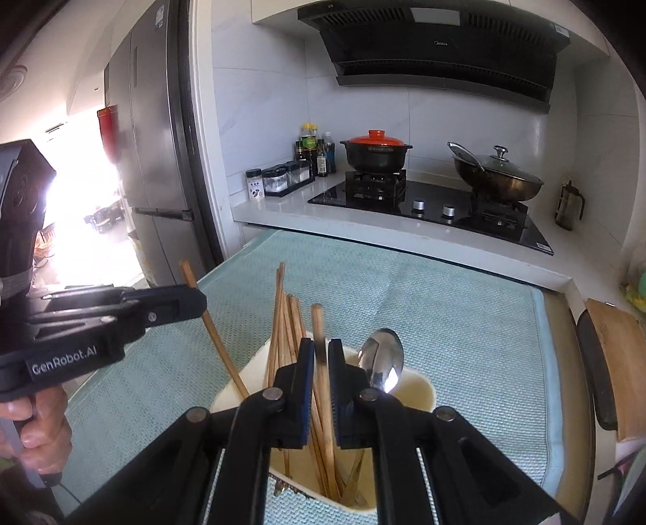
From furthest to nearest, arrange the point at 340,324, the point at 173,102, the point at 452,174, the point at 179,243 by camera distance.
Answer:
the point at 179,243
the point at 452,174
the point at 173,102
the point at 340,324

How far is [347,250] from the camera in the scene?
59.5 centimetres

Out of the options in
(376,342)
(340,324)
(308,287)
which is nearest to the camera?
(376,342)

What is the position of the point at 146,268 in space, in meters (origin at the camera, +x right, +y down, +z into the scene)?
(-1.328, -0.085, 1.580)

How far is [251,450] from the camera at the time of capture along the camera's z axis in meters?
0.052

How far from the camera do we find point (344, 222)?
611 mm

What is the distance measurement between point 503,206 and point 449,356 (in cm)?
53.7

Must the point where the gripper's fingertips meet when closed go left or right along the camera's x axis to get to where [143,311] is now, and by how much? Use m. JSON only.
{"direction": "left", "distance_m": 0.093}

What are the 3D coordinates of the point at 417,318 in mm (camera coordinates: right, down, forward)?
(172, 68, 406)

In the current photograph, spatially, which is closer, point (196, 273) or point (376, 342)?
point (376, 342)

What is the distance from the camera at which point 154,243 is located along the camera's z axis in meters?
1.176

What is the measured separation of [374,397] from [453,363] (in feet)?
1.051

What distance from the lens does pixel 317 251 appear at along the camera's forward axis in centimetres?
60.4

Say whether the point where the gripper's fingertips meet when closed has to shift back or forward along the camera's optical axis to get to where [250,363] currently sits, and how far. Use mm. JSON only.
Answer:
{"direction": "forward", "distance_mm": 81}

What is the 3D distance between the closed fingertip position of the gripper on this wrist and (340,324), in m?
0.287

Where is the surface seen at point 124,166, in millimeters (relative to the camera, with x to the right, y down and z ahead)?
(-1105, -643, 973)

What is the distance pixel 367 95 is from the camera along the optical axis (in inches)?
33.45

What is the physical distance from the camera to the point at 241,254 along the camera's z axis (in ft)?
2.058

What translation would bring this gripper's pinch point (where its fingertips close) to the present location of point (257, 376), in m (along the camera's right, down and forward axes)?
(-0.058, 0.053, 0.082)

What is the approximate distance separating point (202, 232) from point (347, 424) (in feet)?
2.977

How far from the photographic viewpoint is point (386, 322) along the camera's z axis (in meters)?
0.406

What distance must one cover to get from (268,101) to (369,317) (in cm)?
87.0

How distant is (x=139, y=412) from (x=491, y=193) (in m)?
0.937

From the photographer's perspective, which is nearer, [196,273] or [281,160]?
[281,160]

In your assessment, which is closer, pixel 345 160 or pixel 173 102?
pixel 173 102

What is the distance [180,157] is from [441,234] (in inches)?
33.02

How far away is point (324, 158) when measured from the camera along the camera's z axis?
100.5 cm
